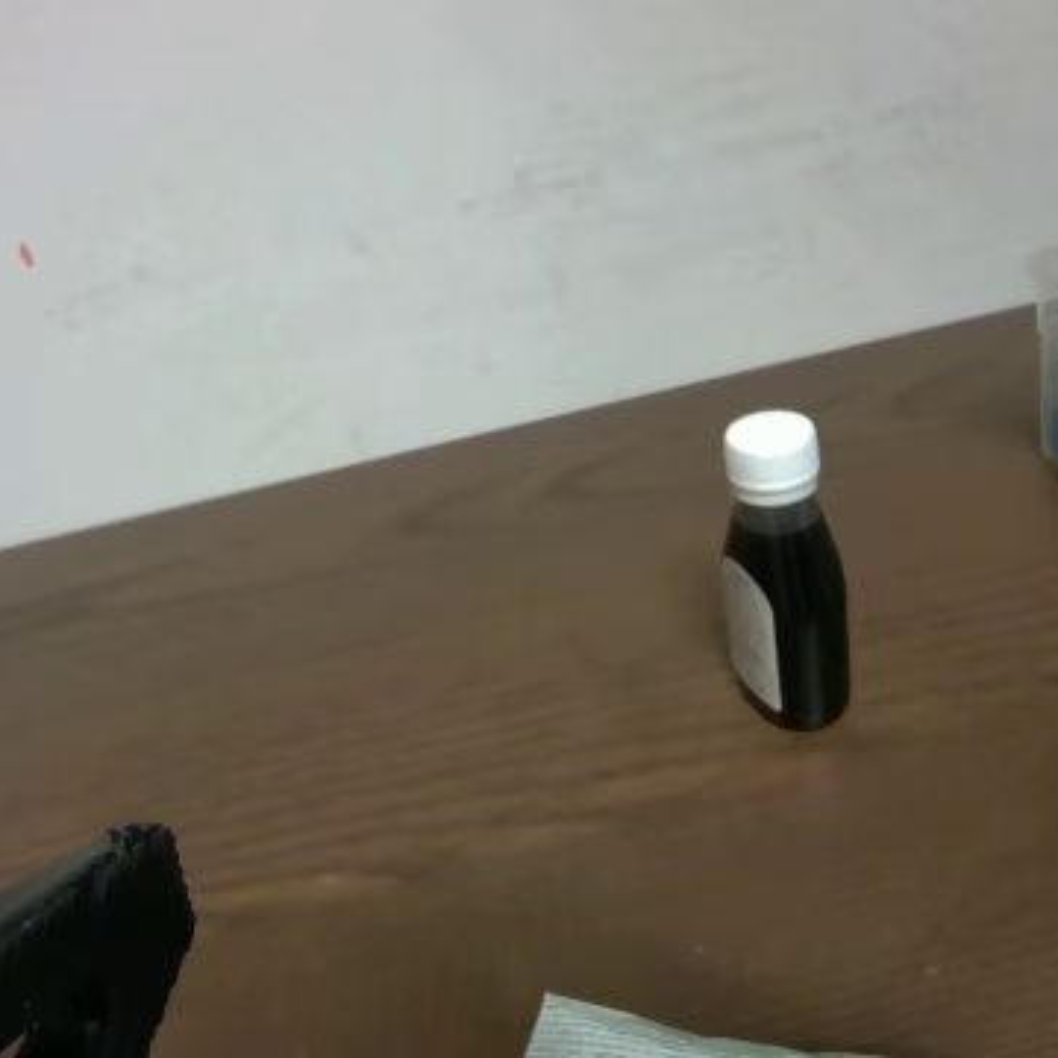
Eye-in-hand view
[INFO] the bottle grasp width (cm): 4
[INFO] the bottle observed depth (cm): 31
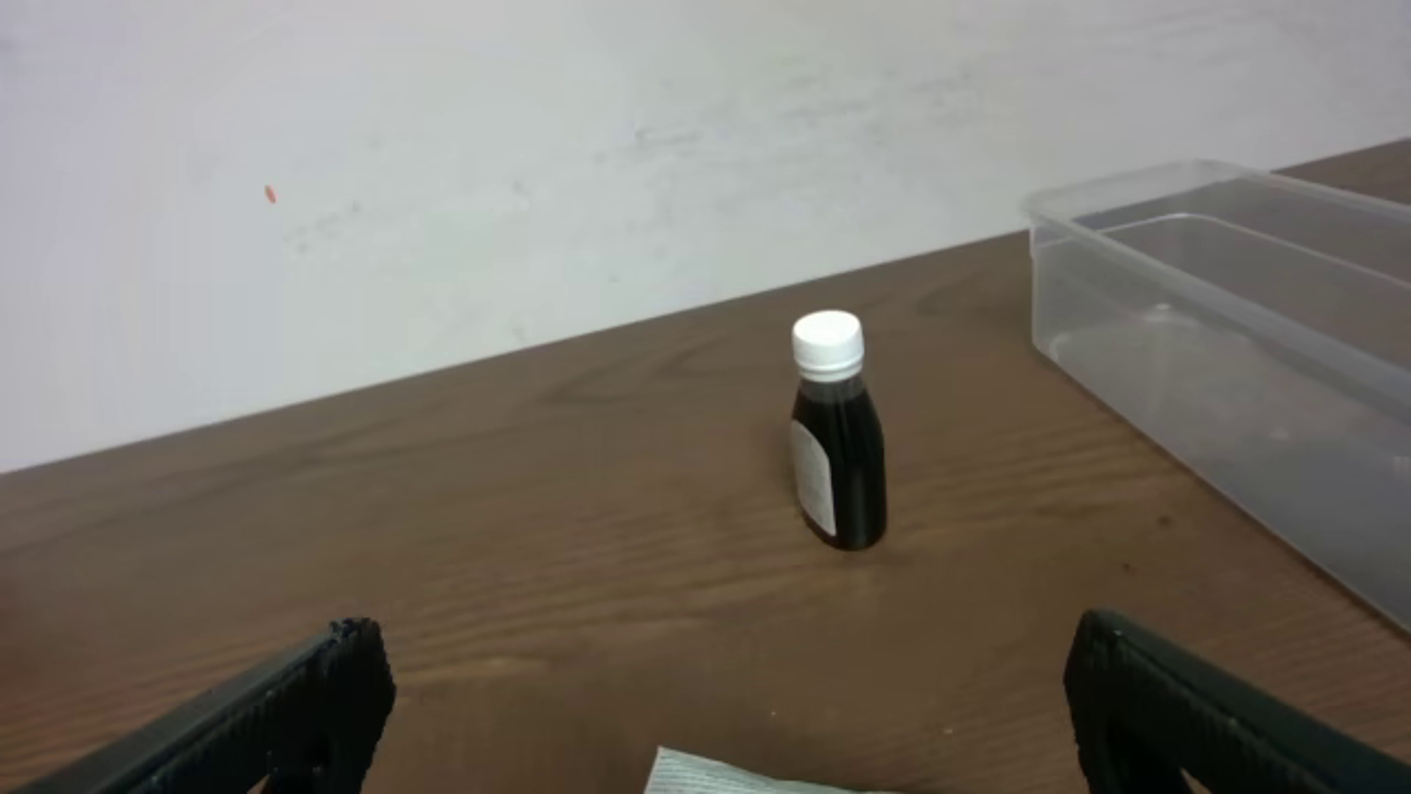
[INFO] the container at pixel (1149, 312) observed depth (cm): 35
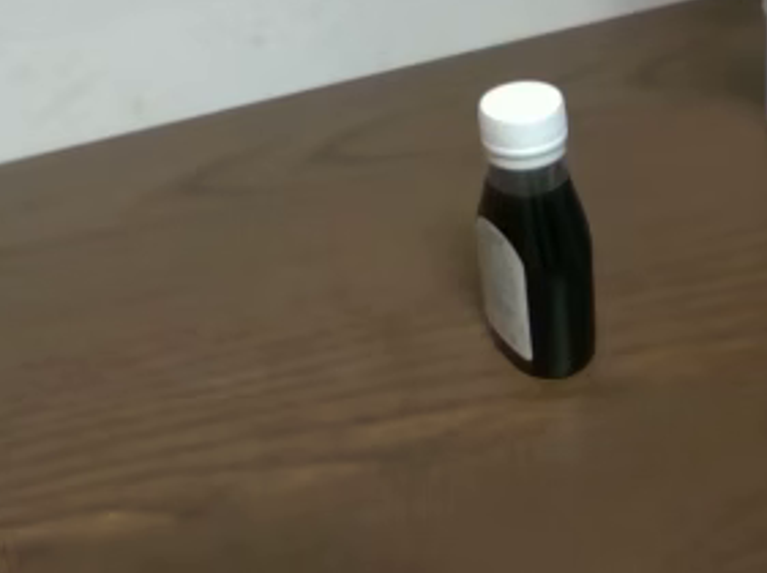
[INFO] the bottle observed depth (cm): 31
